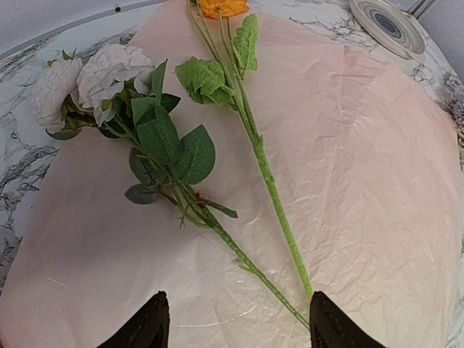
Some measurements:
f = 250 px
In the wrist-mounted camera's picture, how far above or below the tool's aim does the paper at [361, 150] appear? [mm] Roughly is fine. 11 millimeters up
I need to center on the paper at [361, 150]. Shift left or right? right
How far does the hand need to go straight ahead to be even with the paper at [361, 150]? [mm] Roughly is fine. approximately 183 millimeters
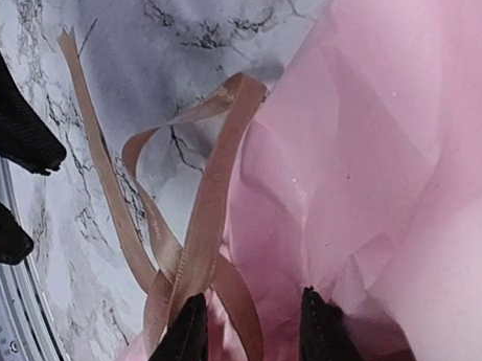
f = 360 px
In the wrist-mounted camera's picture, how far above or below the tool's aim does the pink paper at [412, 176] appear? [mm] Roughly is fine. 31 millimeters up
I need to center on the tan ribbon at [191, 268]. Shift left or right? left
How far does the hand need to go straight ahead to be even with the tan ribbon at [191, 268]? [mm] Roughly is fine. approximately 14 millimeters
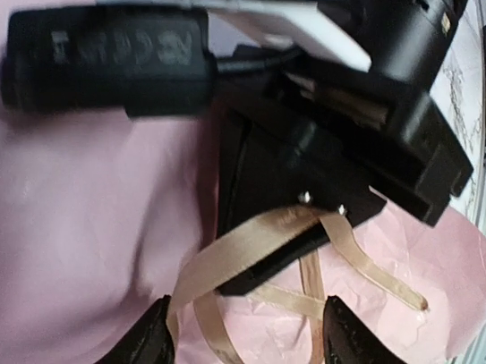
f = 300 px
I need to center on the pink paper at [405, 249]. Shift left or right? right
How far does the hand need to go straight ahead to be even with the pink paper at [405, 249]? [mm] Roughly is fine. approximately 58 millimeters
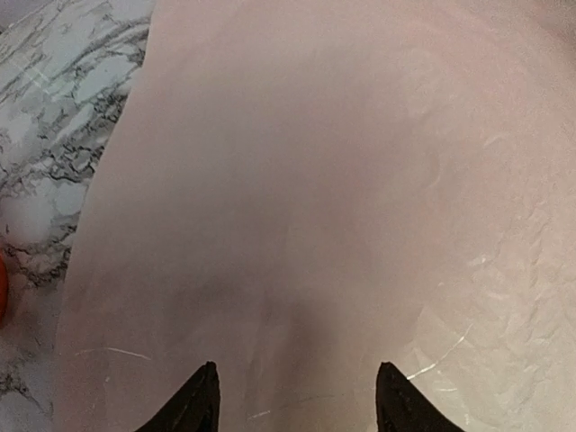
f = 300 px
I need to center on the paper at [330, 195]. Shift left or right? right
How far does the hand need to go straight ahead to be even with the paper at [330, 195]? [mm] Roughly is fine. approximately 80 millimeters
